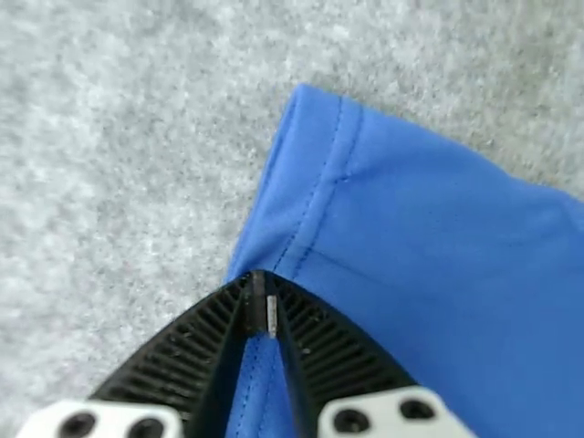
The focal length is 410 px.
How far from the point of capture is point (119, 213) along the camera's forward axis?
121 mm

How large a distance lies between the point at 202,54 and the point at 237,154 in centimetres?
3.0

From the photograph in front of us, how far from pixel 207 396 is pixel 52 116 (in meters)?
0.087

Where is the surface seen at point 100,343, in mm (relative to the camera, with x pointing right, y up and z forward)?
(-55, -40, 128)

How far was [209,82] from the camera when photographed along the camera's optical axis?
11.9 cm

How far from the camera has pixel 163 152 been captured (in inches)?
4.71

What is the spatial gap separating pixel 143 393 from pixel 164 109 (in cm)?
7.4

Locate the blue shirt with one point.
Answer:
(429, 265)

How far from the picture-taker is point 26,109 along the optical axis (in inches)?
4.57

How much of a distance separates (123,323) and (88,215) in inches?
1.35

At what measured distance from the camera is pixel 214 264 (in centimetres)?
12.6

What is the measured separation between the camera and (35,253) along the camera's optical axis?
0.402 feet

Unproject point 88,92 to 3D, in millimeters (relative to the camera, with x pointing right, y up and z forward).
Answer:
(-53, 34, 116)

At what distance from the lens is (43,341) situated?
12.7 cm

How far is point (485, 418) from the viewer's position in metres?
0.140
